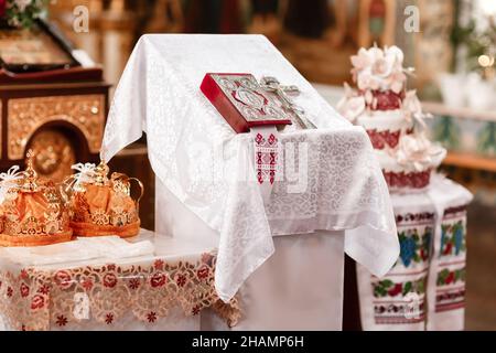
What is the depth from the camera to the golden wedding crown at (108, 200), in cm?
367.0
